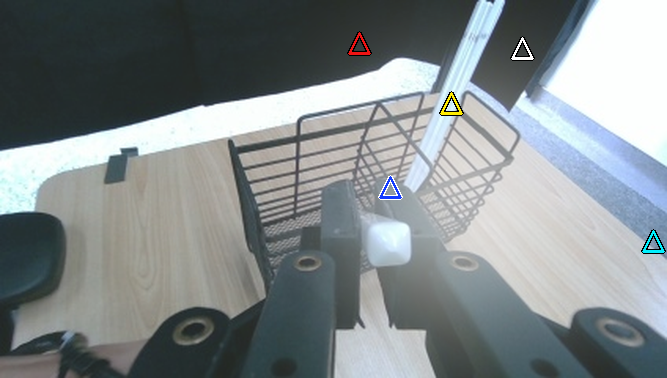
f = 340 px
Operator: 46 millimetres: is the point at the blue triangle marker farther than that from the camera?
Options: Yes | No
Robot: Yes
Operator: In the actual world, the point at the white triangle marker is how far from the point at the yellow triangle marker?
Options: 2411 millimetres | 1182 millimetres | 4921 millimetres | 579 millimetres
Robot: 1182 millimetres
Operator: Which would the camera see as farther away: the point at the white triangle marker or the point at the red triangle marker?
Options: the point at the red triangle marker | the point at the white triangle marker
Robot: the point at the red triangle marker
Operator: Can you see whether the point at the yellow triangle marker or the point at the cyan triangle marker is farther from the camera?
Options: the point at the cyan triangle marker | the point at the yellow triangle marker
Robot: the point at the cyan triangle marker
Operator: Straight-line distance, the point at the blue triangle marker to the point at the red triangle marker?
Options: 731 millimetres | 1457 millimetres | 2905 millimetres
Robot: 1457 millimetres
